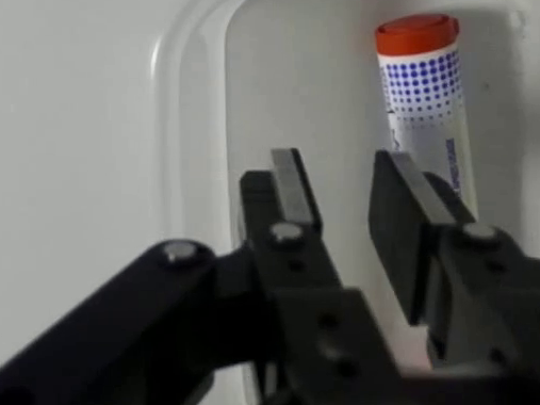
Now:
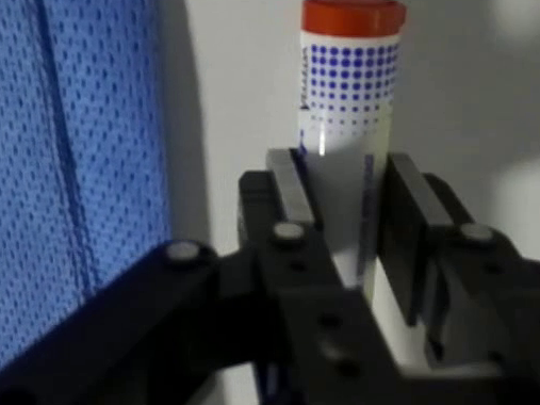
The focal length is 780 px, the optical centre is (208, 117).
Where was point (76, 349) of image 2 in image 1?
on the gripper
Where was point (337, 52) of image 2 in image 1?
moved
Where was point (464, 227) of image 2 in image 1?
on the gripper
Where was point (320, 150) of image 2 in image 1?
moved
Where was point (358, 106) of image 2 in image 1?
moved
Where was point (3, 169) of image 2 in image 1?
out of view
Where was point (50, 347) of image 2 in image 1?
on the gripper
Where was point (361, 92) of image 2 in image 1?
moved
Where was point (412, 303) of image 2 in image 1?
on the gripper
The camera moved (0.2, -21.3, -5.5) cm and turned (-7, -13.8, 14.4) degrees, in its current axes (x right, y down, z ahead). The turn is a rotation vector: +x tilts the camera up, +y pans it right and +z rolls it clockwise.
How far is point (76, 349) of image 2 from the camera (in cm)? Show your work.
Match in image 1: it moves with the camera, so can't triangulate
Estimated depth ≈ 10.0 cm
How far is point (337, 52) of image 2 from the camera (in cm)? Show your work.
Match in image 1: it moved, so can't triangulate
Estimated depth ≈ 15.4 cm
